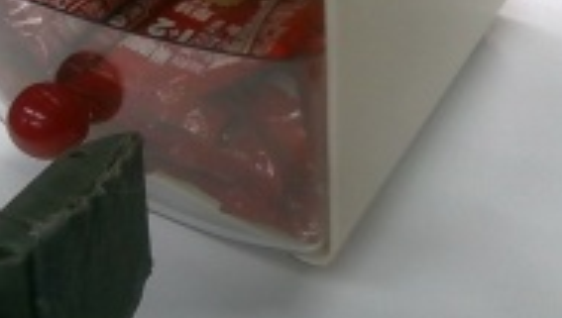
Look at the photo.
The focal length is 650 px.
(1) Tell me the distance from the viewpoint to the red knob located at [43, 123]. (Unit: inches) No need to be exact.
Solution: 6 inches.
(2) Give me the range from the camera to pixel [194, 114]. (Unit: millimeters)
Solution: 145 millimeters.
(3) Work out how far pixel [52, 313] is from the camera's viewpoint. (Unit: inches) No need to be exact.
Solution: 3 inches.
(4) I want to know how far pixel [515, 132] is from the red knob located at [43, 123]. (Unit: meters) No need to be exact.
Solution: 0.15 meters.
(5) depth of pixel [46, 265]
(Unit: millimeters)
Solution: 69 millimeters.
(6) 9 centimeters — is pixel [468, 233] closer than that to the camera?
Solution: No.
